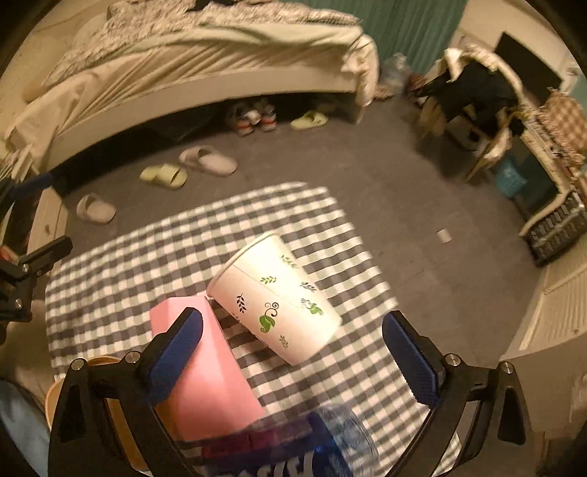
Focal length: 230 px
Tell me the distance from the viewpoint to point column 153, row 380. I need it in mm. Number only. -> 59
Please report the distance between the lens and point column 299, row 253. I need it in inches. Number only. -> 8.5
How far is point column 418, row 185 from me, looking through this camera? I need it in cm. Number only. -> 110.5
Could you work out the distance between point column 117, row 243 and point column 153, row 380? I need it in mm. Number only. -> 195
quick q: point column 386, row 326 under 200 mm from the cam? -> yes
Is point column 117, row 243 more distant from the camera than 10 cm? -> yes
